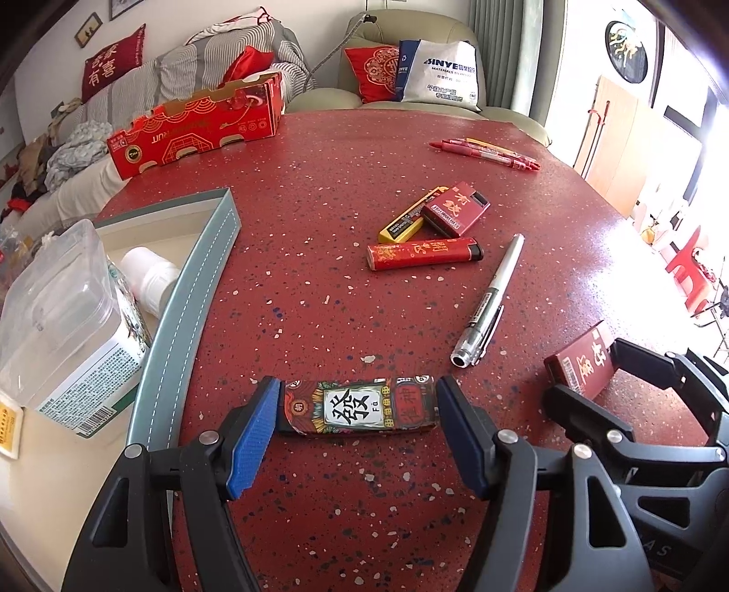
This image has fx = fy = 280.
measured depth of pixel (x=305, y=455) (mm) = 106
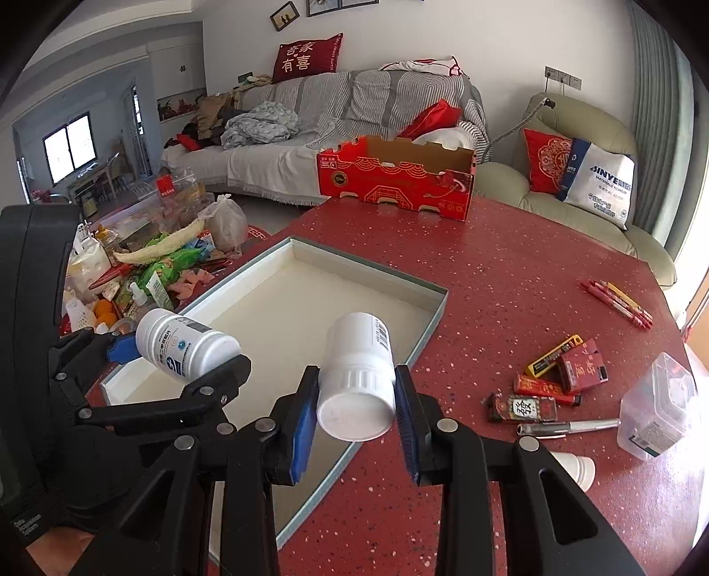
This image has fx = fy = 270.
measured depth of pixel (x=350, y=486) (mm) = 160
